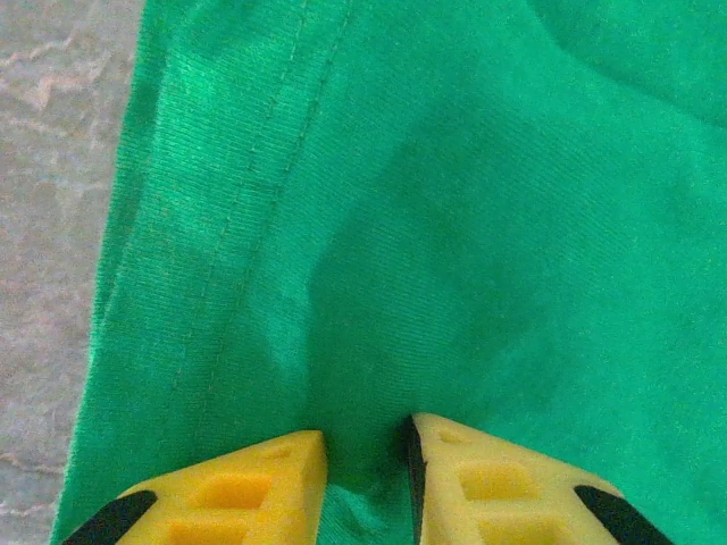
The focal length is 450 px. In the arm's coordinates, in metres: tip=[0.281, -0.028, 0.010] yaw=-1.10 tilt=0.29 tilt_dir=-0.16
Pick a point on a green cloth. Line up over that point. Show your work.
Green cloth: pixel (390, 209)
Going straight down, the gripper lands at: (363, 438)
Gap right in the image ≈ 0.005 m
Gap up in the image ≈ 0.048 m
Image right, in the arm's axes = (cos(yaw), sin(yaw)) = (cos(-1.10), sin(-1.10)) = (0.454, -0.891)
Image up, in the arm's axes = (-sin(yaw), cos(yaw)) = (0.891, 0.454)
Move = gap right × image right + gap up × image up = 0.005 × (0.454, -0.891) + 0.048 × (0.891, 0.454) = (0.045, 0.017) m
New position = tip + move = (0.281, -0.028) + (0.045, 0.017) = (0.326, -0.011) m
Distance to move = √(0.045² + 0.017²) = 0.048 m
Lined up before the move (within 0.02 m)? 0.048 ≥ 0.02, so no
